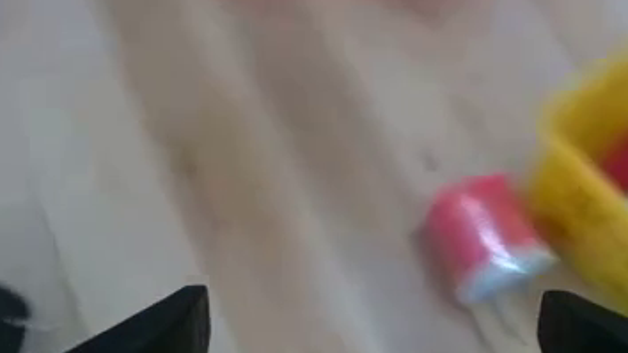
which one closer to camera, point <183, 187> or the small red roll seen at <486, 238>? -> small red roll seen at <486, 238>
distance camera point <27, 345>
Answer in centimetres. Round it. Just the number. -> 19
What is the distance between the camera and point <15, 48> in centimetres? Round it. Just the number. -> 24
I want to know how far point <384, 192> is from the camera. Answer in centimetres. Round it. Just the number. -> 22
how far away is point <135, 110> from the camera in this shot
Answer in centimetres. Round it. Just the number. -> 23
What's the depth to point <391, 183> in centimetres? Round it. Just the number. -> 22
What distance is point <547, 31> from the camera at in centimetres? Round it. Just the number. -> 26
